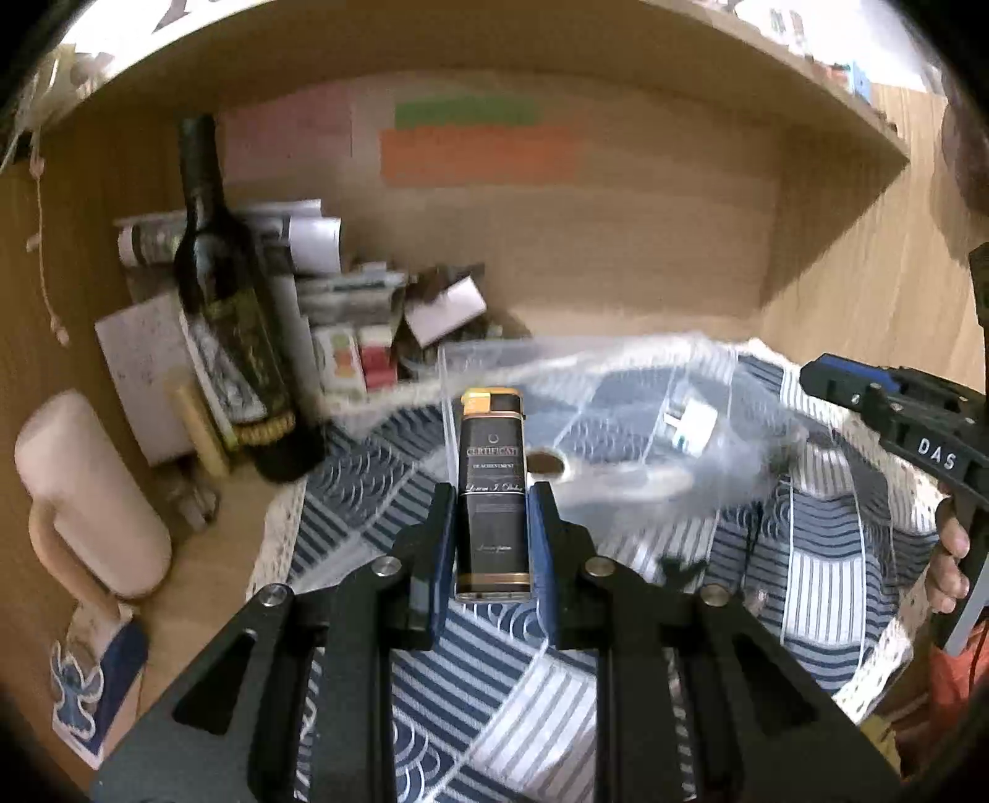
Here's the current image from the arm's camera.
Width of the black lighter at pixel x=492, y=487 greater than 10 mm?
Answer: Yes.
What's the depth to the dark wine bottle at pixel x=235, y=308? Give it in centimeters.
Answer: Roughly 19.6 cm from the viewpoint.
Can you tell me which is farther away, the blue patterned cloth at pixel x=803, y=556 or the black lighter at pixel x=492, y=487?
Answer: That would be the blue patterned cloth.
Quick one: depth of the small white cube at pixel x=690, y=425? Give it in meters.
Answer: Approximately 0.287 m.
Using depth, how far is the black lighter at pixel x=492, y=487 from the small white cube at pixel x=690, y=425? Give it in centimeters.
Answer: It comes to 23.3 cm.
